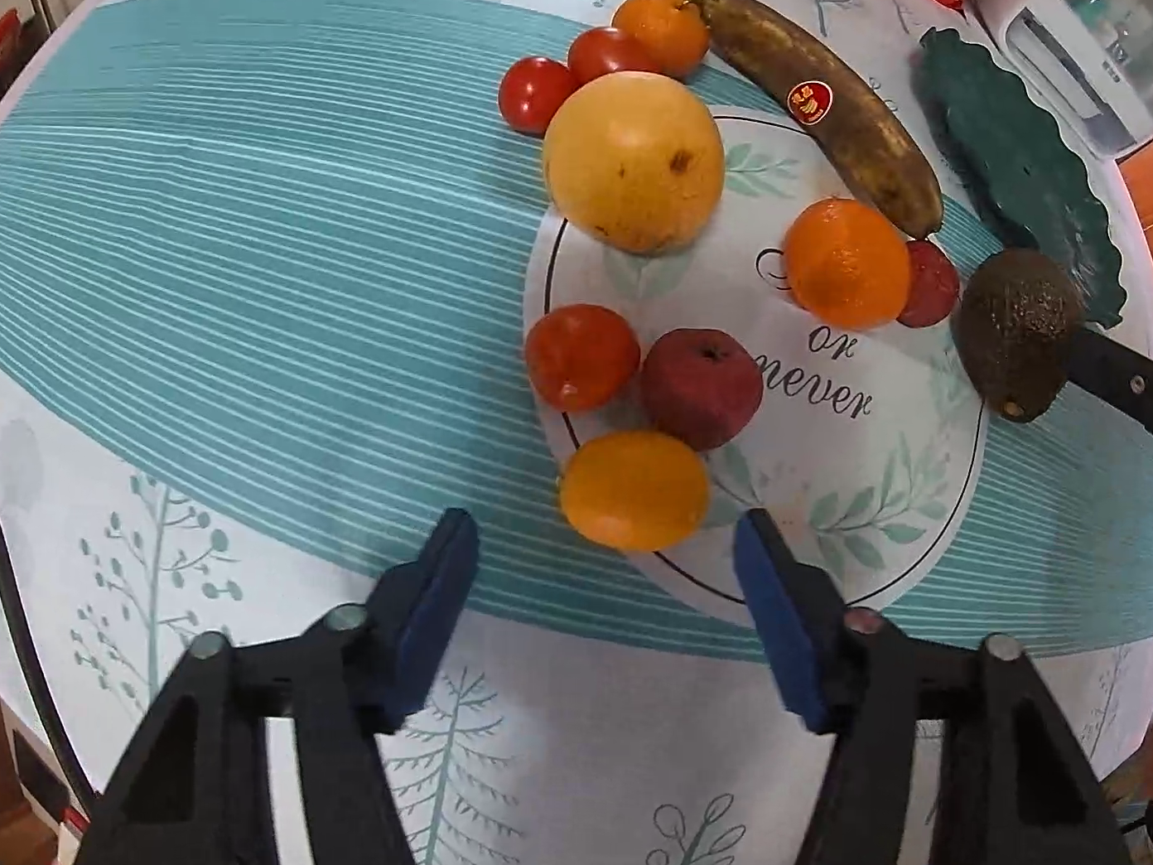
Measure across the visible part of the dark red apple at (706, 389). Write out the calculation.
Physical size ≈ 3.3 cm
Endpoints: (646, 356), (753, 415)
Apparent size = √((753 − 646)² + (415 − 356)²) = 122 px
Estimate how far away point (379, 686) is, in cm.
6.2
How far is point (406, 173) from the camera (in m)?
0.15
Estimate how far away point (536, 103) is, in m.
0.15
